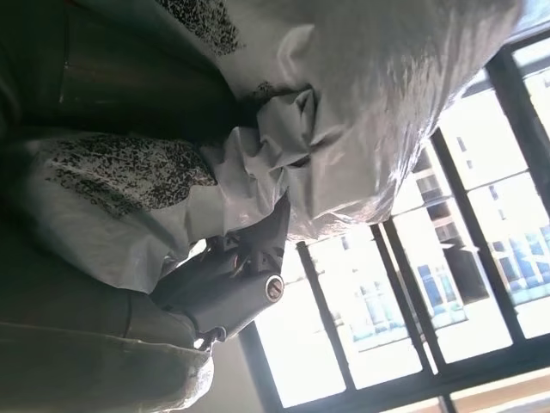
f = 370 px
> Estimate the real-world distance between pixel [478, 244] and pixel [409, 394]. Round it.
About 3 ft.
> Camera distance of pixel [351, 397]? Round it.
The camera is 7 ft from pixel [351, 397].
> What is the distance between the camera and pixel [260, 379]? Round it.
Approximately 8 ft.
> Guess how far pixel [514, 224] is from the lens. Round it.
It's 7 ft away.
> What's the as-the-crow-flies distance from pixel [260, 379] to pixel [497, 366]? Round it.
My estimate is 4 ft.
